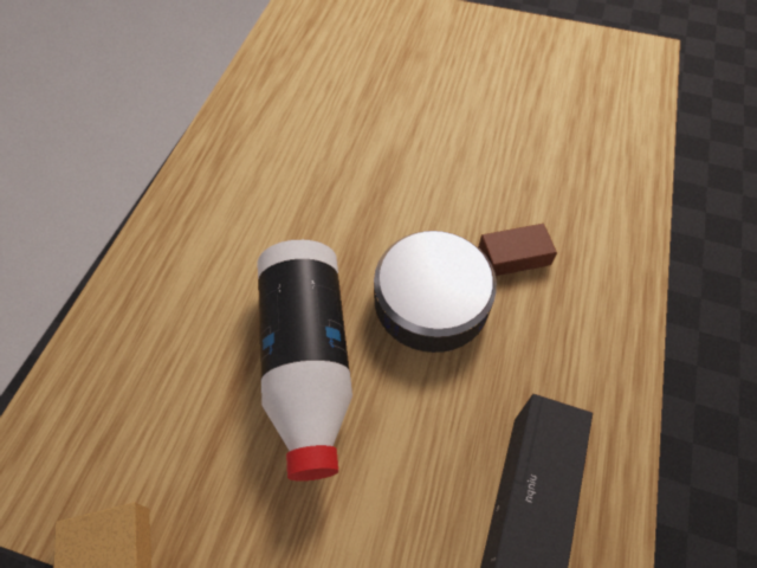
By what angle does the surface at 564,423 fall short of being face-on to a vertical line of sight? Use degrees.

0

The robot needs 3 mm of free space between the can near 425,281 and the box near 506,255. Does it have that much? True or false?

true

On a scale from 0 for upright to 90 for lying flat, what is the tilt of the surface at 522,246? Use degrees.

90

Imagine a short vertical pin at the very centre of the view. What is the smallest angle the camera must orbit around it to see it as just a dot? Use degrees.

30

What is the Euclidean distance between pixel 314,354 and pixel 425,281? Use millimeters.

97

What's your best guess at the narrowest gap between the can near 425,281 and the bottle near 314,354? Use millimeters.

23

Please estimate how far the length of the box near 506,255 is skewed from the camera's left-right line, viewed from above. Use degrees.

13

